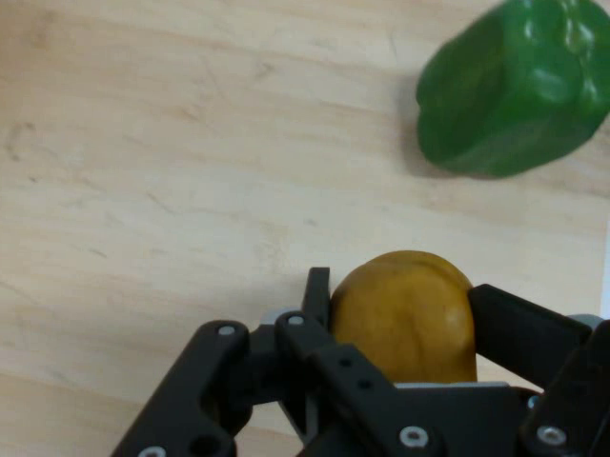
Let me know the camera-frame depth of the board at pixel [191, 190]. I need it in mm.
Estimated at 283mm.
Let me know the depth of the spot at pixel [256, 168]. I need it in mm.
Estimated at 286mm.
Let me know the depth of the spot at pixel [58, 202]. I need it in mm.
Estimated at 280mm.
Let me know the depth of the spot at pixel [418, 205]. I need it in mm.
Estimated at 284mm.
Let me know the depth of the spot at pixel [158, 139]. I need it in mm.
Estimated at 289mm.
